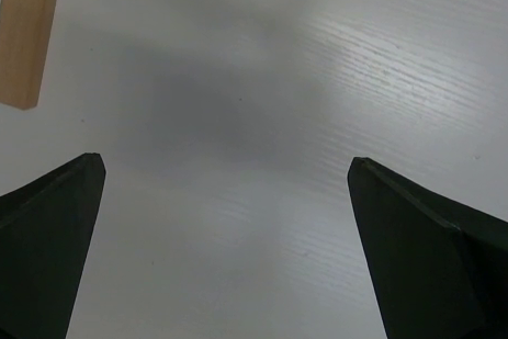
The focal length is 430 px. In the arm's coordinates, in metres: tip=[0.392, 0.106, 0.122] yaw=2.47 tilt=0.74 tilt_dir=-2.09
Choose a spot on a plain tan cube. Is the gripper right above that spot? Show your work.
Plain tan cube: at (29, 0)
Going straight down, the gripper lands at: (252, 113)
Offset right in the image ≈ -0.143 m
Offset up in the image ≈ 0.073 m
Image right, in the arm's axes = (cos(yaw), sin(yaw)) = (cos(2.47), sin(2.47)) = (-0.783, 0.622)
Image up, in the arm's axes = (-sin(yaw), cos(yaw)) = (-0.622, -0.783)
Move = offset right × image right + offset up × image up = -0.143 × (-0.783, 0.622) + 0.073 × (-0.622, -0.783) = (0.067, -0.146) m
Target = tip + move = (0.392, 0.106) + (0.067, -0.146) = (0.459, -0.040) m
Length of the move = √(0.067² + (-0.146)²) = 0.161 m
Lined up (within 0.02 m)? 0.161 ≥ 0.02, so no
